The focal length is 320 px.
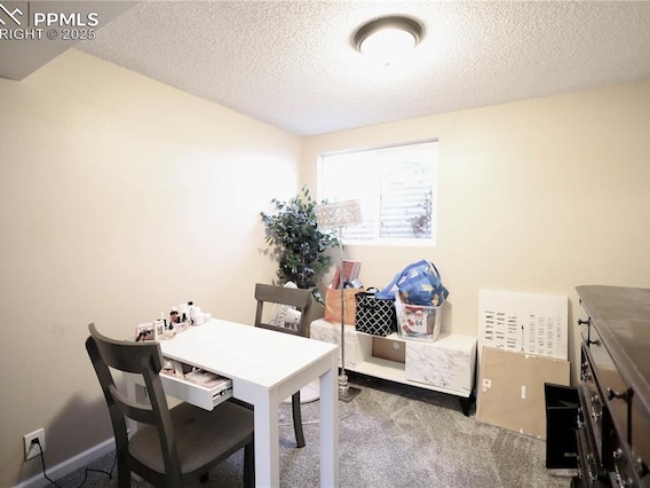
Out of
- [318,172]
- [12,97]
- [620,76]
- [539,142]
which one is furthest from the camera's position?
[318,172]

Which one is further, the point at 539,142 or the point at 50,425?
the point at 539,142

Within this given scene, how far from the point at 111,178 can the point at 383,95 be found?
75.1 inches

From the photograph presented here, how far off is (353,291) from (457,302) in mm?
885

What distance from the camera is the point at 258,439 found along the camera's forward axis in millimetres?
1221

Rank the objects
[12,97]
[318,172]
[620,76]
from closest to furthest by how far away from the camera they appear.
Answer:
[12,97]
[620,76]
[318,172]

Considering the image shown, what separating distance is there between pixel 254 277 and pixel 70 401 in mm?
1503

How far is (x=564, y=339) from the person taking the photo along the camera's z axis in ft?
7.56

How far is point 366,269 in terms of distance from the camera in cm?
316

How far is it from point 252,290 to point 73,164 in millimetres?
1613

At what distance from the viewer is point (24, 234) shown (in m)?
1.60

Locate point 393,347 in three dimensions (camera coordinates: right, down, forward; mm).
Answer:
(628, 959, 2982)

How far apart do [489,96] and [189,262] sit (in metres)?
2.53

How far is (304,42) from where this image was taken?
1.69 m

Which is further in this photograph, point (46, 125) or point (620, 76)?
point (620, 76)

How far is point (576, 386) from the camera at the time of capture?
2.15 metres

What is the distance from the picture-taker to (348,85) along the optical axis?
2.21 meters

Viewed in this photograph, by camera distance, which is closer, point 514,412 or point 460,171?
point 514,412

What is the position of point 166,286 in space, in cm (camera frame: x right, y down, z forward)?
(-110, 30, 221)

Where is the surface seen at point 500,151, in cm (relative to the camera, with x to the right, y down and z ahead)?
(138, -72, 255)

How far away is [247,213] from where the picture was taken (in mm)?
2848

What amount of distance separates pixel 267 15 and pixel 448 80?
1261 mm

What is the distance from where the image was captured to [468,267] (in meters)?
2.69
